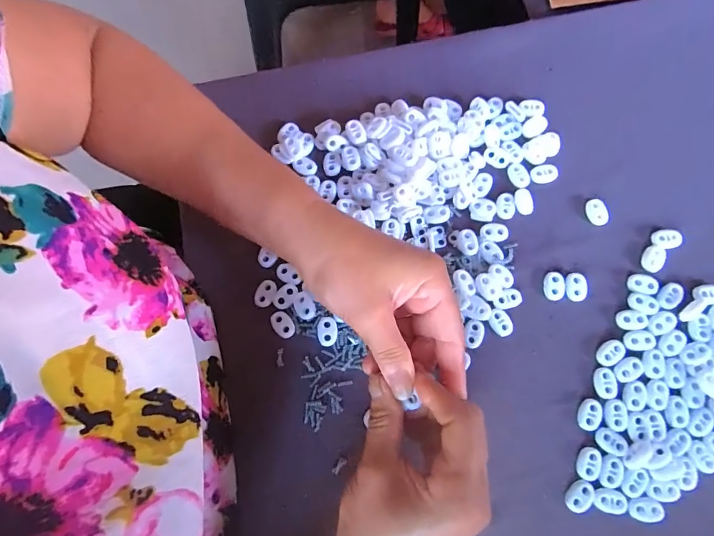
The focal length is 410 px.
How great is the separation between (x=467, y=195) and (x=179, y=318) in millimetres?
248

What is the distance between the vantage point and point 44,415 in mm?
166

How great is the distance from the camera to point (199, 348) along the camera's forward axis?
0.960ft

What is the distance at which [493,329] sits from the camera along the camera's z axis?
32.1cm

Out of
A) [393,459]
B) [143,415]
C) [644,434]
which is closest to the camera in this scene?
[143,415]

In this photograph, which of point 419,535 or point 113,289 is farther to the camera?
point 419,535

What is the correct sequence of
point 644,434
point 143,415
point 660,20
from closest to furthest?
1. point 143,415
2. point 644,434
3. point 660,20

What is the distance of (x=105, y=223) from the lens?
0.642 feet

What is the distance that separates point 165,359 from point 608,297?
0.322 meters

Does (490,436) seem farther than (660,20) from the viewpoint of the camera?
No

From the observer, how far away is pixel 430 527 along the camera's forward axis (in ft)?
0.670

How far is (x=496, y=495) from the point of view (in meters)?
0.297

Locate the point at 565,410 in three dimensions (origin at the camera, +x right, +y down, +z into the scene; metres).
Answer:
(0.157, 0.107, 0.306)

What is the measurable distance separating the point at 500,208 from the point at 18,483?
0.342 meters

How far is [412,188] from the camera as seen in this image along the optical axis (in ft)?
1.109

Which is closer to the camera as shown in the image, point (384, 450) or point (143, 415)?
point (143, 415)

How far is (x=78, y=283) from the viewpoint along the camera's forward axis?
171 millimetres

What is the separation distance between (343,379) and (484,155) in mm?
225

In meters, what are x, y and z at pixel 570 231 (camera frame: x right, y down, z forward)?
(0.179, -0.031, 0.342)

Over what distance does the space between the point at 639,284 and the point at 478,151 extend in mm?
169

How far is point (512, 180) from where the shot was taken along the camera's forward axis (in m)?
0.353

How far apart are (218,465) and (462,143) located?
31.6 centimetres

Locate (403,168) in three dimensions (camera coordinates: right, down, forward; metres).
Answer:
(0.040, -0.084, 0.343)
